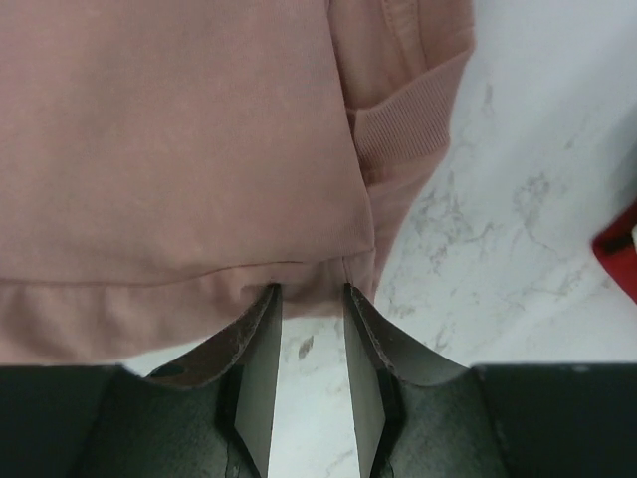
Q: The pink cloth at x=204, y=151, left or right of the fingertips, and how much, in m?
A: 0.04 meters left
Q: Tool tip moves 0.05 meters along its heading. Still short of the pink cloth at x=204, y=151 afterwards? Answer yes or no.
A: no
